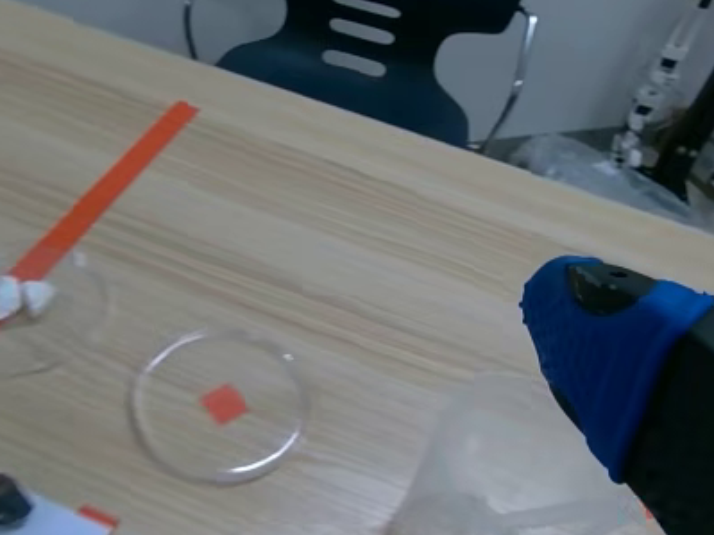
I'd like to know the distance between the spot at (x=510, y=99) and the spot at (x=181, y=339). (Unit: cm) Format: JSON
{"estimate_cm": 76.5}
Tell me how far into the scene the spot at (x=326, y=462) sits, measured from the camera. (Unit: cm) Format: JSON
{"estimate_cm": 36.0}
What's the range from the camera to the spot at (x=441, y=249), in cm? Format: JSON
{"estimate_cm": 49.0}
If you measured from the camera, would the spot at (x=90, y=31) or the spot at (x=503, y=260) be closer? Format: JSON
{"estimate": "spot at (x=503, y=260)"}
I'm wondering how far the spot at (x=326, y=462) is from the spot at (x=441, y=249). (Unit: cm) Format: JSON
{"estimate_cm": 18.7}
Is the spot at (x=473, y=342) nearer than 27 centimeters to the camera or not? Format: JSON
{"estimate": false}
does the camera sit more than 90 centimeters from the spot at (x=181, y=339)
Format: JSON
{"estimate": false}
Give me the depth of the spot at (x=510, y=99). (Unit: cm) Format: JSON
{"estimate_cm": 102.7}
